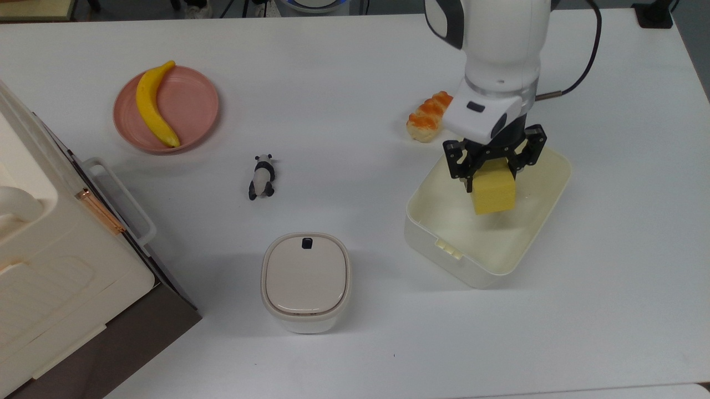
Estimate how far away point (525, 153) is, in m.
0.736
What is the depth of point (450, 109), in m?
0.601
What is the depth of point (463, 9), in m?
0.551
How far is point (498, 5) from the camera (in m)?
0.497
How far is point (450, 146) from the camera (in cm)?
70.3
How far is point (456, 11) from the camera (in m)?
0.557
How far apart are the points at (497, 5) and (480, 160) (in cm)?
25.5
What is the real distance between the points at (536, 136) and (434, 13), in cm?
22.9
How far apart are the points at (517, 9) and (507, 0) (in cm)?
1.4
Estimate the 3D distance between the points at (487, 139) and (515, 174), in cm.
19.3
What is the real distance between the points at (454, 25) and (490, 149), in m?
0.194
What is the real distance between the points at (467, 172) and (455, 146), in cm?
5.5
